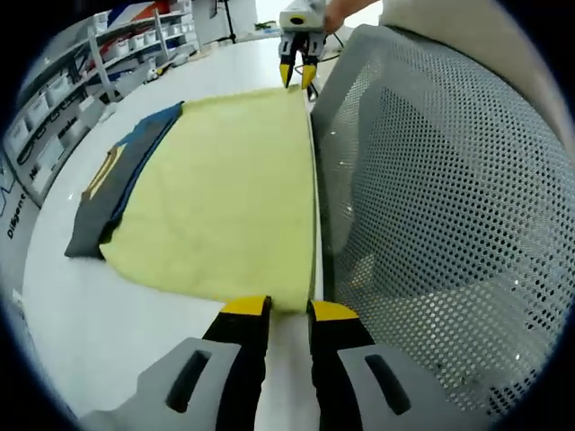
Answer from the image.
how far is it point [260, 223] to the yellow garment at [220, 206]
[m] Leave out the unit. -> 0.044
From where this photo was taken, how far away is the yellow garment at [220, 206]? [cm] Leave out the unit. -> 17.2
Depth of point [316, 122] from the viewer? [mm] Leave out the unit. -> 254
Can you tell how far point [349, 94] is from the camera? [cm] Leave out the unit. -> 18.4
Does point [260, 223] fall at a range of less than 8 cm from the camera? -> no
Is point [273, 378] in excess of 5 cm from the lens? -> yes
